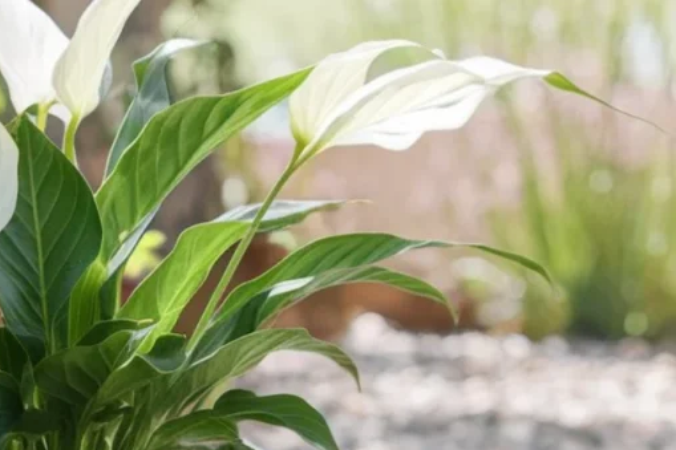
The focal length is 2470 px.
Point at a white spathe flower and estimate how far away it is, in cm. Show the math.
Position in the image: (401, 97)
Endpoints: (290, 110), (658, 126)
Apparent size = √((658 - 290)² + (126 - 110)²) = 368 px
Physical size ≈ 18.2 cm
Distance = focal length × physical size / apparent size = 2470 × 18.2 / 368 = 122.2 cm
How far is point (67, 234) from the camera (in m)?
1.246
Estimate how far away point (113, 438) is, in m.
1.295
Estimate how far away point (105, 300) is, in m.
1.277
